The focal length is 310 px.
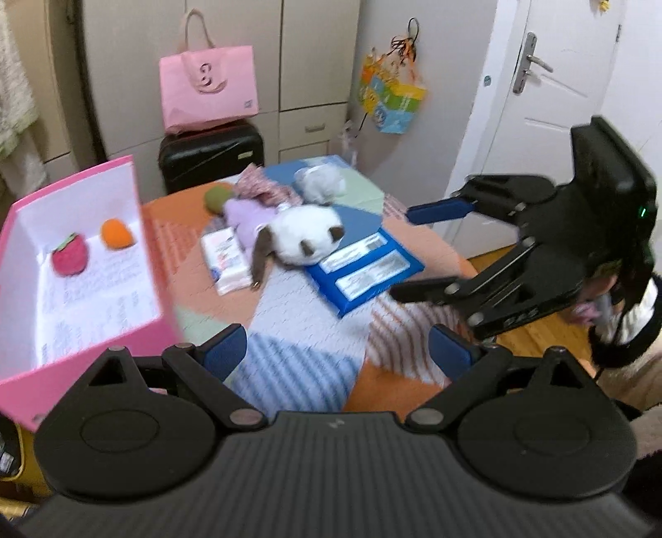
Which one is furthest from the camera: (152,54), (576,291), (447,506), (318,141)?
(318,141)

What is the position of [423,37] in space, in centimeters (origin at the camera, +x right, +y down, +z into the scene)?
(29.0, -71.6, 79.9)

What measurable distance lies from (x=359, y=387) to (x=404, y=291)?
12.1cm

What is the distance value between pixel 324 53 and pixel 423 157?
0.586 m

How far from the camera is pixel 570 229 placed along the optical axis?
16.0 centimetres

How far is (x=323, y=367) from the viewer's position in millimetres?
278

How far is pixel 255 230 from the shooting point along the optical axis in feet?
1.193

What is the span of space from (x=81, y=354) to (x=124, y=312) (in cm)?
15.4

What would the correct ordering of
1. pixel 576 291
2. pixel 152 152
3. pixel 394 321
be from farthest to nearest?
1. pixel 152 152
2. pixel 394 321
3. pixel 576 291

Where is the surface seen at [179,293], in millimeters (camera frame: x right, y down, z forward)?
(-177, 44, 320)

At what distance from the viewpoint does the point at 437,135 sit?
91.5 centimetres

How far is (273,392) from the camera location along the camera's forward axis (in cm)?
25.4

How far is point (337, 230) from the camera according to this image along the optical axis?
33.3 centimetres

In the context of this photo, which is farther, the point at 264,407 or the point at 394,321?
the point at 394,321

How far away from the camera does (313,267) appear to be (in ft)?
1.156

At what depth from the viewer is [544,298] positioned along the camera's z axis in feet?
0.454

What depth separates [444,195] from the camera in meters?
0.981

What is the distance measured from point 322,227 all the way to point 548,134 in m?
1.151

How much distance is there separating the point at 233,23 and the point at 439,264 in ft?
3.303

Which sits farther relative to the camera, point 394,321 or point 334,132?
point 334,132

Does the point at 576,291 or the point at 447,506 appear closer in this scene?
the point at 447,506

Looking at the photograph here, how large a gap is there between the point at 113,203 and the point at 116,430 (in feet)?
1.361

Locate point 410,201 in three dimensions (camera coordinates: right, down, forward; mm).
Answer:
(292, -206, 1152)
